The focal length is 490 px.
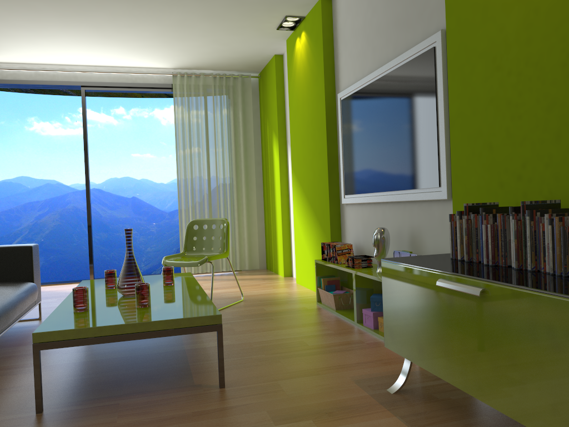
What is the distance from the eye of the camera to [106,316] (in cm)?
236

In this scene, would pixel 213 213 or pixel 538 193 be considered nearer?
pixel 538 193

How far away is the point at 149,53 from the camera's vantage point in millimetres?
5592

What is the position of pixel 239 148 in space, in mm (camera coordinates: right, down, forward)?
(-598, -861, 6502)

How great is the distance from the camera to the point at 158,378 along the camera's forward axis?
2.48 meters

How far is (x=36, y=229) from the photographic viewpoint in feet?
37.3

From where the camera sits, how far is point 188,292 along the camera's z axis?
297 centimetres

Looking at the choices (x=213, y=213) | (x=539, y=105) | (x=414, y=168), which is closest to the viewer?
(x=539, y=105)

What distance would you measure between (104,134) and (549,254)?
11.8m

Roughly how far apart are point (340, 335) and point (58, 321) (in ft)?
5.48

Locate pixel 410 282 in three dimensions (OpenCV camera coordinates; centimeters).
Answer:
(51, 28, 200)

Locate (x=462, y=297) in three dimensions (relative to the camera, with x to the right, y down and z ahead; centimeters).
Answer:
(61, 28, 168)

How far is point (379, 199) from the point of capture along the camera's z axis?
3526 millimetres

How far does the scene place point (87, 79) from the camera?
20.0ft

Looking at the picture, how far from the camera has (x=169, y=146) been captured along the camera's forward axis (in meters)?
12.4

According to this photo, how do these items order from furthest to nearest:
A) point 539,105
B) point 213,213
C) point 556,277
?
point 213,213 > point 539,105 > point 556,277

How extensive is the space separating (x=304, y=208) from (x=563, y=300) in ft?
12.3

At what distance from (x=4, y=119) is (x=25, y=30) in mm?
7361

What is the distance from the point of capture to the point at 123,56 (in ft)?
18.5

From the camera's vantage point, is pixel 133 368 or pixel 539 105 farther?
pixel 133 368

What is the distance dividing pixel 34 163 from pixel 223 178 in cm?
705

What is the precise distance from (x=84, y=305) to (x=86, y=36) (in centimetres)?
348

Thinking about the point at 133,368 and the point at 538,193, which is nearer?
the point at 538,193
